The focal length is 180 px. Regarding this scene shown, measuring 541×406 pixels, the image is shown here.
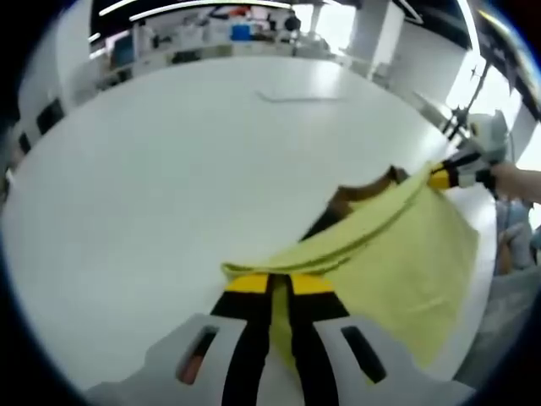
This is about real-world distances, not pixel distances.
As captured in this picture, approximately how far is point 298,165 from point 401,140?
0.922 ft

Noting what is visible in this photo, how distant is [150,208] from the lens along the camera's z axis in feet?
0.483

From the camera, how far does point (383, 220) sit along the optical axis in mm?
165

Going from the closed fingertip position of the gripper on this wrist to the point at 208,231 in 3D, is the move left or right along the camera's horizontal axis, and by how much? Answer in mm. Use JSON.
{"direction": "left", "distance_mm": 57}

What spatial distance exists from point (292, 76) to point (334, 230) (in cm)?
51.2

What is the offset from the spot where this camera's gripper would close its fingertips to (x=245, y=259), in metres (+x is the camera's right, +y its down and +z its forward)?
(-0.023, -0.003, 0.011)

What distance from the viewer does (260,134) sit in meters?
0.239

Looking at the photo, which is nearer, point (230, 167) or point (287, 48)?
point (230, 167)

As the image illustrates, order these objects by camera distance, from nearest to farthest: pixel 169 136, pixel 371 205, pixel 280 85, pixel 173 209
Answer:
1. pixel 173 209
2. pixel 371 205
3. pixel 169 136
4. pixel 280 85

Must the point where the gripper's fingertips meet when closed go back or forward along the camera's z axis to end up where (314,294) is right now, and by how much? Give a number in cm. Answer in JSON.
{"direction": "back", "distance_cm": 4.0}

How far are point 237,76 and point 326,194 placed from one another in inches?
17.10

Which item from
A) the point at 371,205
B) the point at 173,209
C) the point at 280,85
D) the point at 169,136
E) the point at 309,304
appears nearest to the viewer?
the point at 309,304

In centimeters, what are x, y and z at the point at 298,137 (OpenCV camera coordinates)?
(3.0, -8.7, 24.5)

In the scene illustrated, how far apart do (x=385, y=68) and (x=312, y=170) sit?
4.218 m

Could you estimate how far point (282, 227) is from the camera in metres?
0.157

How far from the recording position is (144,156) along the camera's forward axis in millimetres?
187

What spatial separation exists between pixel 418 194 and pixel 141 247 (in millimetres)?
345

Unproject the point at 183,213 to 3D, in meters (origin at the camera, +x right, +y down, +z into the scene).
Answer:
(-0.087, 0.014, 0.151)

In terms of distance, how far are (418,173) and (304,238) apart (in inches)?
9.47

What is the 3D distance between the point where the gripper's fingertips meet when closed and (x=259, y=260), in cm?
1.7

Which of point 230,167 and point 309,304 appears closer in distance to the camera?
point 309,304

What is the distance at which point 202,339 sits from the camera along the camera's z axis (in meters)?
0.050

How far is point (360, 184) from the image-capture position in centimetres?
20.5

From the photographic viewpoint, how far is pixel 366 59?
111.08 inches

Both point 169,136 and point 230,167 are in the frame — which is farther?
point 169,136

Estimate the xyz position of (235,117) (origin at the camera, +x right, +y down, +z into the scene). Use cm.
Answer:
(-6.7, -13.0, 26.0)

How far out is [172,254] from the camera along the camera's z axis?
0.126 meters
